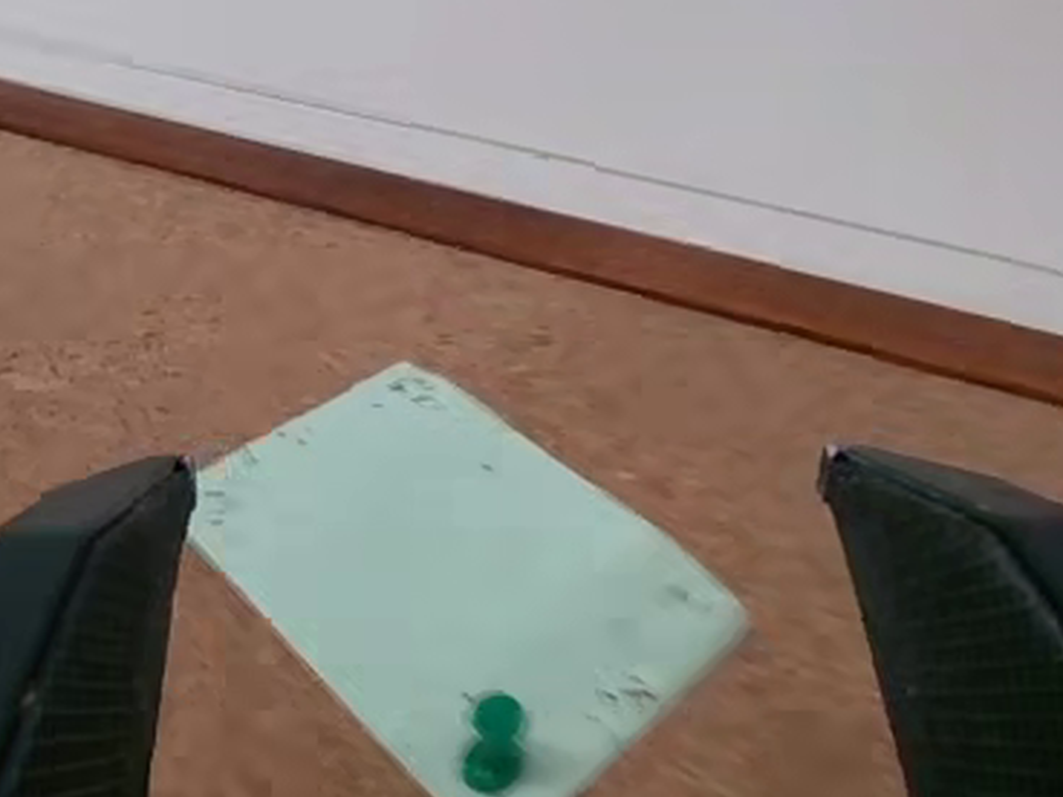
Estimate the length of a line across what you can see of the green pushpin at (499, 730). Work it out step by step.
True size ≈ 1.3 cm
Edges: (487, 794), (506, 694)
Apparent size = √((506 − 487)² + (794 − 694)²) = 102 px
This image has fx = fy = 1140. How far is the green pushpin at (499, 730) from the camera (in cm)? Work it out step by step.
Depth = focal length × true size ÷ apparent size = 1140 × 1.3 ÷ 102 = 14.5 cm
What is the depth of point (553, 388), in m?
0.20
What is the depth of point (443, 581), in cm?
16.6
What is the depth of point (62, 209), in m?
0.25
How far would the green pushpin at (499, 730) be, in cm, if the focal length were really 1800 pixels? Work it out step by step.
Depth = focal length × true size ÷ apparent size = 1800 × 1.3 ÷ 102 = 22.9 cm
